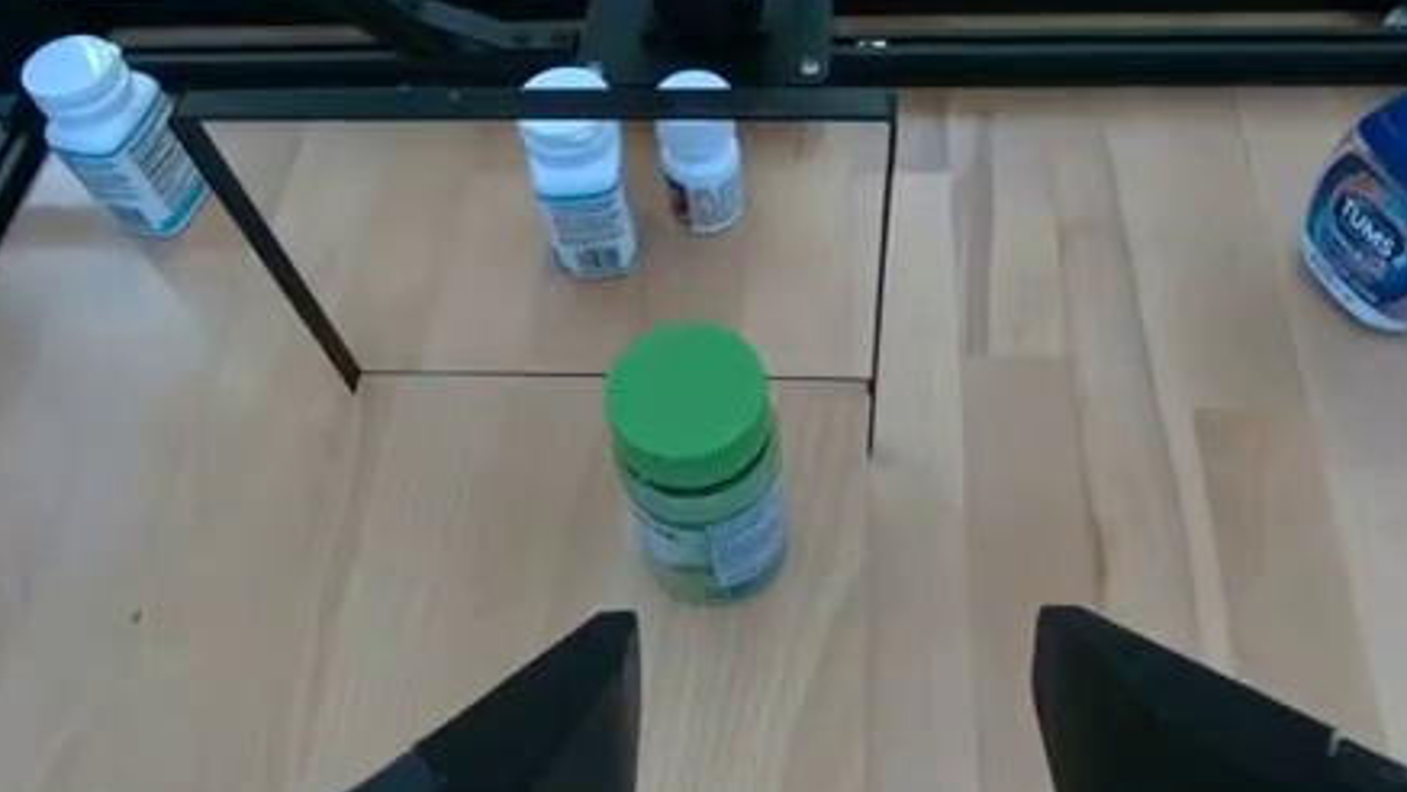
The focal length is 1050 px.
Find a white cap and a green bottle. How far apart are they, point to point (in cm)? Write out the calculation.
White cap: pixel (72, 72), depth: about 45.4 cm
Green bottle: pixel (687, 387), depth: about 28.3 cm
Gap across the image: about 32.1 cm
Depth gap = 45.4 - 28.3 = 17.1 cm
Straight-line distance = sqrt(gap across the image^2 + depth gap^2) = sqrt(32.1^2 + 17.1^2) = 36.4 cm
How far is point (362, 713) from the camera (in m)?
0.346
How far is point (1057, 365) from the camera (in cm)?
44.7
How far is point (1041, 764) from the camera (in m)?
0.367
